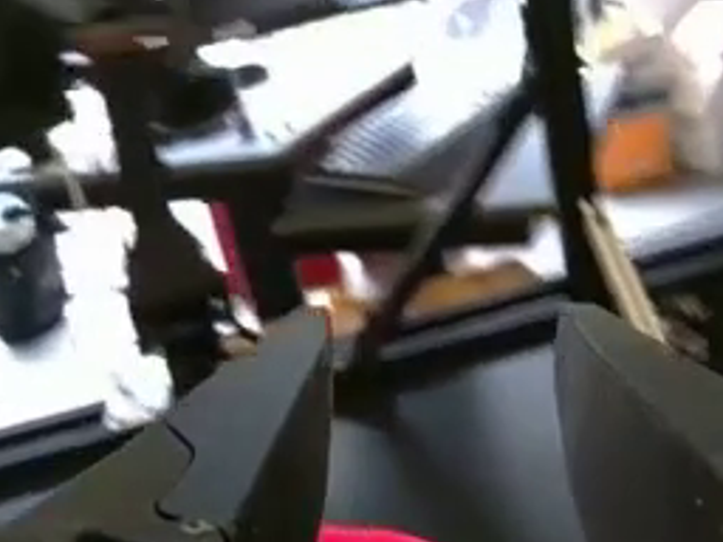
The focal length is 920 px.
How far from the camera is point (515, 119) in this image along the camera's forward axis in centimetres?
77.0

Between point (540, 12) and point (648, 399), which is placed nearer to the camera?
point (648, 399)

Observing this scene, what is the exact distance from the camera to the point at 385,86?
1294 millimetres

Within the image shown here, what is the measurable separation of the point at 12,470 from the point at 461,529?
1.309 feet

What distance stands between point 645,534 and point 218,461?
0.131 ft

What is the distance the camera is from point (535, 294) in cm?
86.2

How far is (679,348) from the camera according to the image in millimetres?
856

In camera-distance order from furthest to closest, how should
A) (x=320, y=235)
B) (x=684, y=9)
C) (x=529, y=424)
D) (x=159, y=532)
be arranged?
1. (x=684, y=9)
2. (x=320, y=235)
3. (x=529, y=424)
4. (x=159, y=532)

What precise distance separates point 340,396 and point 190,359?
28.66 inches

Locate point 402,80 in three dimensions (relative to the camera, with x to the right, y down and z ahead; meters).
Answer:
(0.062, -0.291, 1.374)

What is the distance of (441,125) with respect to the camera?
3.800 ft

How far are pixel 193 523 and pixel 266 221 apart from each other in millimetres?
1041

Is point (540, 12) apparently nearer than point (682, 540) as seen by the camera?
No

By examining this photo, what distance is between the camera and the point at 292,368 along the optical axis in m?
0.089

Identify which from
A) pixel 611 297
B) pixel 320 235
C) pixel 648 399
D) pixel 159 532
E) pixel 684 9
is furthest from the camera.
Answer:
pixel 684 9

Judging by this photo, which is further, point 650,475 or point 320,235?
point 320,235

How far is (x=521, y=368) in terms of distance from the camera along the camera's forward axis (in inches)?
30.62

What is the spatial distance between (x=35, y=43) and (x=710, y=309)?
66.4 centimetres

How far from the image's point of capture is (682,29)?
3183mm

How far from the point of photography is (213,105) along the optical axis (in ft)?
4.072

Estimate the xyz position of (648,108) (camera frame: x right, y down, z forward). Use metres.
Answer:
(1.031, -0.588, 3.263)

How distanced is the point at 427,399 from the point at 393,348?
0.074m

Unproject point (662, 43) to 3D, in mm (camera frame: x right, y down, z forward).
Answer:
(1072, -813, 3210)
